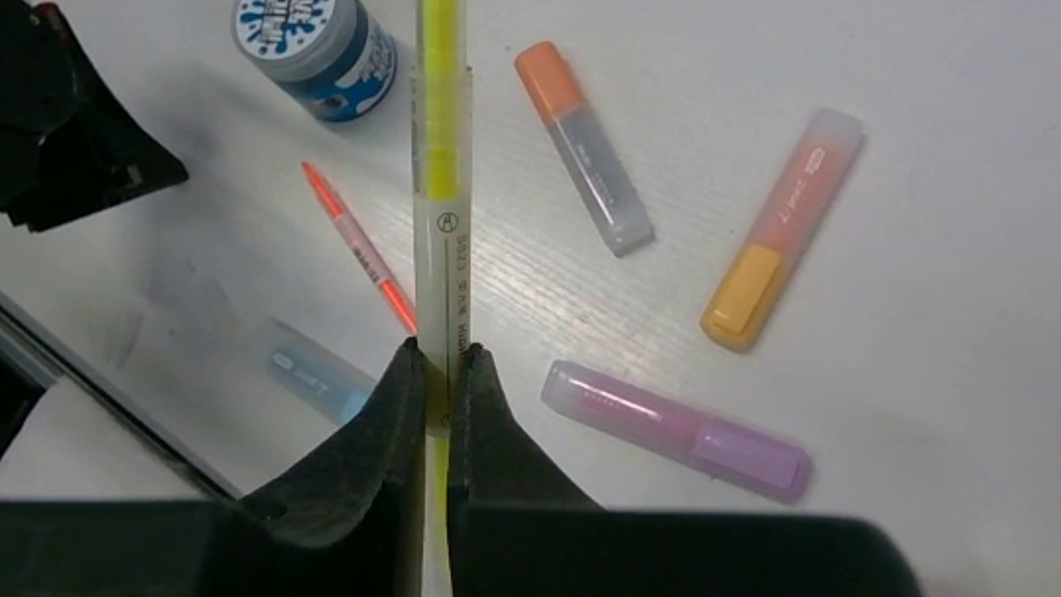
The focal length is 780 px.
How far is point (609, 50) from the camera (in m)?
0.407
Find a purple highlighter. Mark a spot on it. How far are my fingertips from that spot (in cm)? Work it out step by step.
Where the fingertips would meet: pixel (445, 368), depth ≈ 14.9 cm
Purple highlighter: pixel (723, 450), depth ≈ 32.9 cm
Ahead = object depth - fingertip depth = 32.9 - 14.9 = 18.0 cm
Right of the fingertips ≈ 11.2 cm
Down from the fingertips ≈ 5.9 cm
Distance = sqrt(ahead^2 + right^2 + down^2) = sqrt(18.0^2 + 11.2^2 + 5.9^2) = 22.0 cm
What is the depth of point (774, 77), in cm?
37.6
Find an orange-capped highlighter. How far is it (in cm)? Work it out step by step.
Location: (810, 180)
Edges: (720, 344), (845, 114)
Size in pixels = sqrt((845 - 720)^2 + (344 - 114)^2) = 262 px
Physical size ≈ 12.3 cm
Distance from the camera = focal length * physical size / size in pixels = 780 * 12.3 / 262 = 36.6 cm
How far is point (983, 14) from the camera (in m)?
0.354
